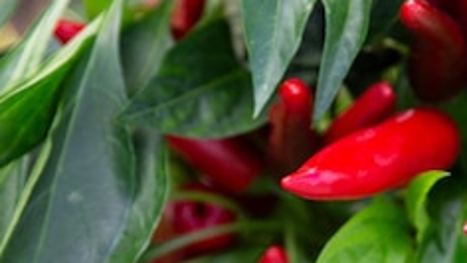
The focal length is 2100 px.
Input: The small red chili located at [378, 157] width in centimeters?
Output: 1.4
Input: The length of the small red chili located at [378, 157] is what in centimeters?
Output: 3.9
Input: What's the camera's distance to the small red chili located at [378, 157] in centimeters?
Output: 44.3
